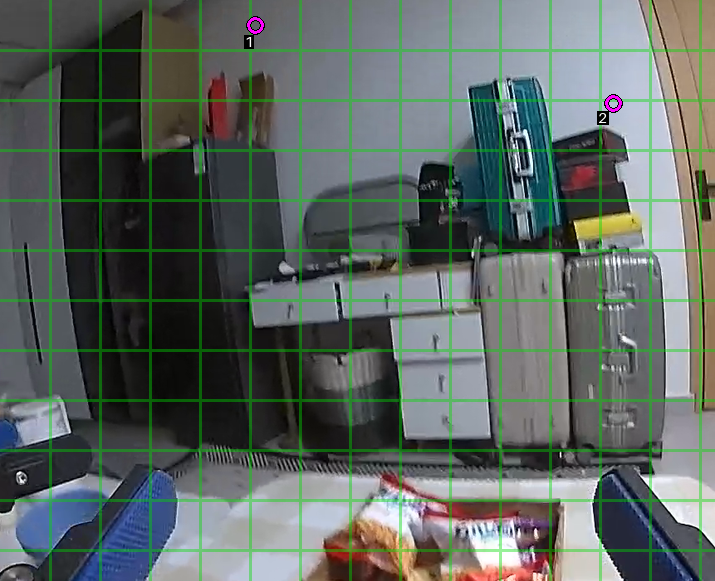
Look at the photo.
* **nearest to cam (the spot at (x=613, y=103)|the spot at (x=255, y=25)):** spot at (x=613, y=103)
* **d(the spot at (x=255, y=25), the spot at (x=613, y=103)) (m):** 2.26
